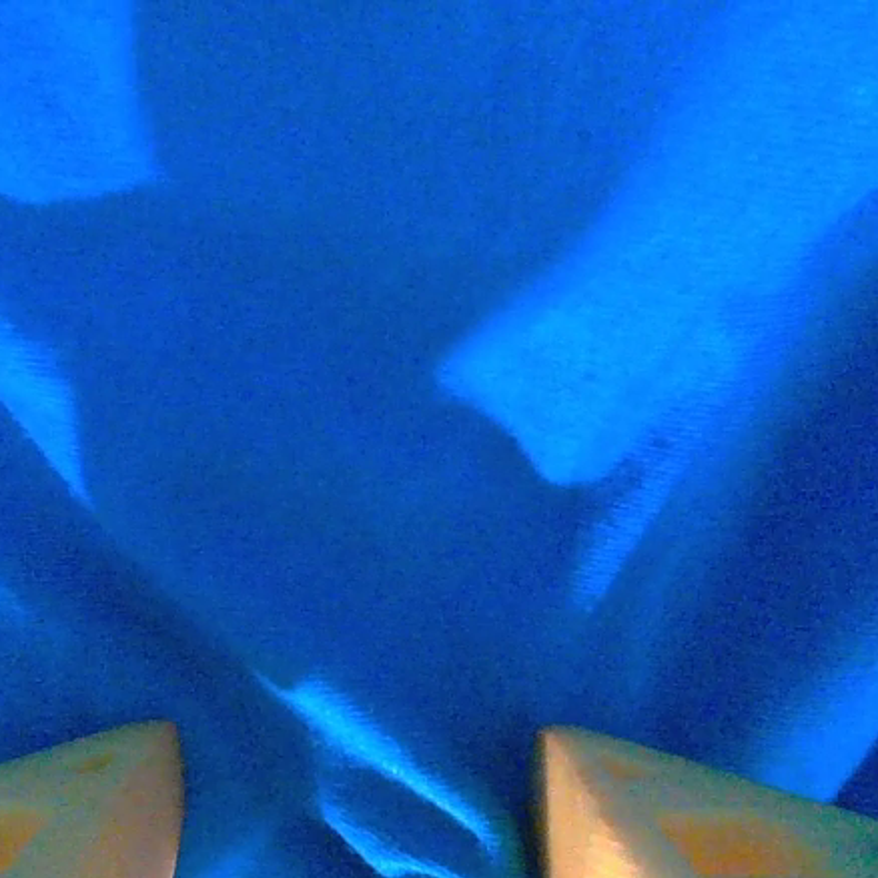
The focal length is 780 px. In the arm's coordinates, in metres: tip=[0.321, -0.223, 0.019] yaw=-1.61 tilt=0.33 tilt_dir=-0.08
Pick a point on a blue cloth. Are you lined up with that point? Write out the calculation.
Blue cloth: pixel (365, 391)
Where the gripper would land: (351, 766)
Offset right in the image ≈ 0.001 m
Offset up in the image ≈ 0.044 m
Image right, in the arm's axes = (cos(yaw), sin(yaw)) = (cos(-1.61), sin(-1.61)) = (-0.039, -0.999)
Image up, in the arm's axes = (-sin(yaw), cos(yaw)) = (0.999, -0.039)
Move = offset right × image right + offset up × image up = 0.001 × (-0.039, -0.999) + 0.044 × (0.999, -0.039) = (0.044, -0.003) m
Goal = tip + move = (0.321, -0.223) + (0.044, -0.003) = (0.365, -0.226) m
Length of the move = √(0.044² + (-0.003)²) = 0.044 m
Lined up (within 0.02 m)? 0.044 ≥ 0.02, so no
